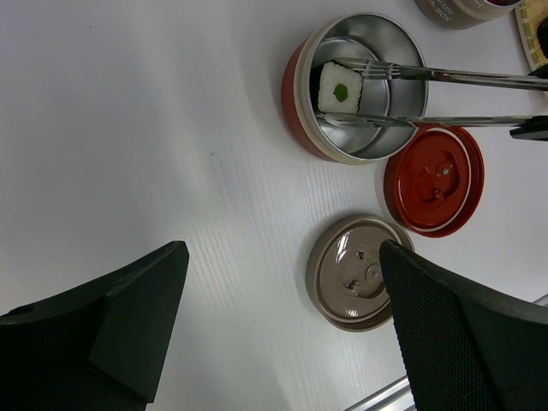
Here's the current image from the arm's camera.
### To widen the gap between the red lid near [434, 177] and the tan lid near [345, 284] by nudging only the tan lid near [345, 284], which side of the tan lid near [345, 284] do you touch, left or right, in the camera's view?
right

### In top-left-origin pixel coordinates, would checking whether the y of the tan lid near [345, 284] exceeds the y of the red lid near [434, 177] return true?
yes

### Moving from the red lid near [434, 177] to the tan lid near [345, 284], does the horizontal pixel coordinate increase?
no

